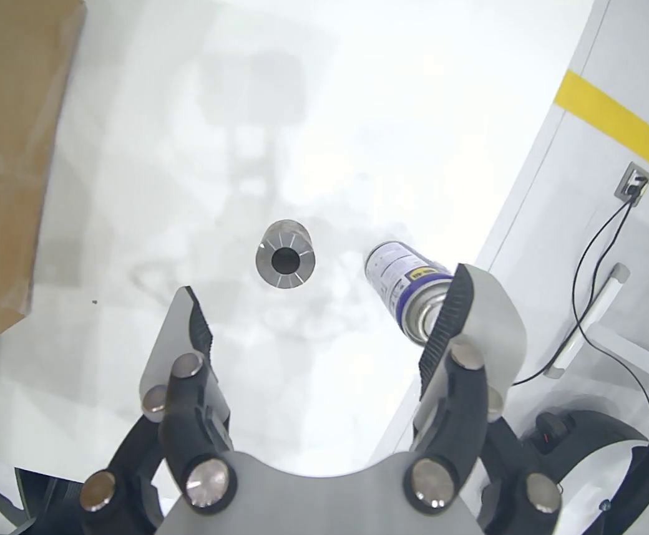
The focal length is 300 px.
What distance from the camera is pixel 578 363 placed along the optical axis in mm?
1029

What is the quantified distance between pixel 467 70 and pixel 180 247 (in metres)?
0.248

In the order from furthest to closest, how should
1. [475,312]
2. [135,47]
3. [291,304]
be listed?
[291,304] → [135,47] → [475,312]

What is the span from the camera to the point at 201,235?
9.05 inches

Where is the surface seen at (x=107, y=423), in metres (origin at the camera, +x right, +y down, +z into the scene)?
(-0.205, 0.147, 0.281)

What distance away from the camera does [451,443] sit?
62mm

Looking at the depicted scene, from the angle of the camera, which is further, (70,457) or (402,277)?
(70,457)

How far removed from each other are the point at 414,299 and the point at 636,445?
4.656ft

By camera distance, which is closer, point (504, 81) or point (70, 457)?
point (504, 81)

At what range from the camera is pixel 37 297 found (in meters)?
0.235

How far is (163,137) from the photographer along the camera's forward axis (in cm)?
20.4

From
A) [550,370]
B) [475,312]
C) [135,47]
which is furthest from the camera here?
[550,370]

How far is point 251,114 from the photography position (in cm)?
20.4

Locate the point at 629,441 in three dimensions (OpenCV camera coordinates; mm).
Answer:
(1035, 596, 937)

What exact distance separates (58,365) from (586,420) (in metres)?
1.504

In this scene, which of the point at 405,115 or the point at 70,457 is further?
the point at 70,457

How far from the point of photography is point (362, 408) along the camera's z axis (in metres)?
0.300

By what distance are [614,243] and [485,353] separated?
3.907 ft

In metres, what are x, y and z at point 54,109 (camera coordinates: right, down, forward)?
(-0.177, -0.102, 0.188)

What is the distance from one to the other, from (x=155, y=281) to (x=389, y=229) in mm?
188

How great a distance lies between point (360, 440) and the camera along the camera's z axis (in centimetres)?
31.4

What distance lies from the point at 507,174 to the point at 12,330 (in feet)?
1.384

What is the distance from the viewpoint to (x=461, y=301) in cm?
9.7
